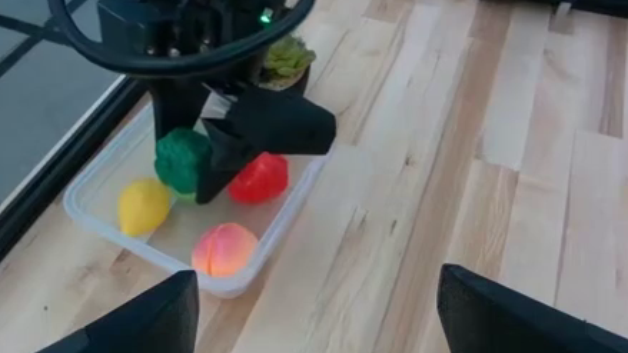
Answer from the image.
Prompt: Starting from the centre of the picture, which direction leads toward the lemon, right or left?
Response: left

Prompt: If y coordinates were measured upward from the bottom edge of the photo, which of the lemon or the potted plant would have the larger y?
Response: the potted plant

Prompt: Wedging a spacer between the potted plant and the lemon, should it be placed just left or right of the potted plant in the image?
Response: left

